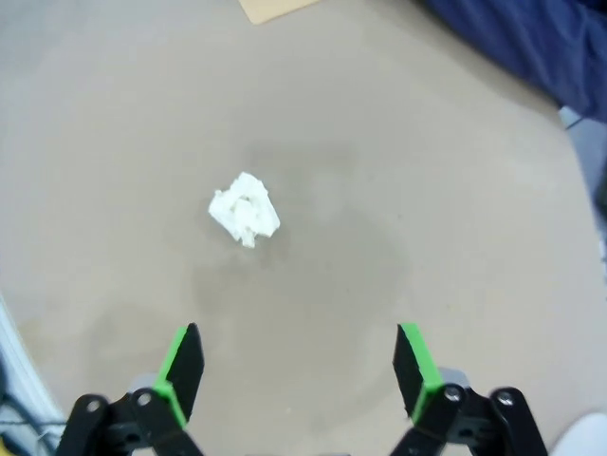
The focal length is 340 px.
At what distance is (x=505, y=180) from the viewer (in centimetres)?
26.7

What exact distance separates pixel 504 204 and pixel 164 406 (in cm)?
29.3

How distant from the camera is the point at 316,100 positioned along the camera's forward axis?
25.4 cm

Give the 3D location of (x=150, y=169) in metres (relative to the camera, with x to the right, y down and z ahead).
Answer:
(-0.121, -0.051, 0.249)

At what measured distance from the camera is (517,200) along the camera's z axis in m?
0.269

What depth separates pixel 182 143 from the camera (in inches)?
9.83

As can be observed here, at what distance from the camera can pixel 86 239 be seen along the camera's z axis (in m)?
0.250

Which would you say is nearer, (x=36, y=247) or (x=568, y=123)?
(x=36, y=247)

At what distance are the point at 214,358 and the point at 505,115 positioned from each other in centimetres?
32.9

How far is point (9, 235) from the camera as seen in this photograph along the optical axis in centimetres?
24.4

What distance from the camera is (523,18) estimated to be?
7.84 inches

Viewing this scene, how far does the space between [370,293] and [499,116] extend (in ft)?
0.640

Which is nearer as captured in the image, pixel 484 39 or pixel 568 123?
pixel 484 39

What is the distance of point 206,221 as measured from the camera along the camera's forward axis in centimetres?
25.5

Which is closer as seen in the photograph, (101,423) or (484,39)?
(101,423)

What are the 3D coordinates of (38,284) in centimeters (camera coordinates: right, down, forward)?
(-24.6, 4.6, 24.9)

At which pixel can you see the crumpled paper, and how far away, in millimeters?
[245,210], 245 millimeters

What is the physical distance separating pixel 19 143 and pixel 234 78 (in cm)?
22.0
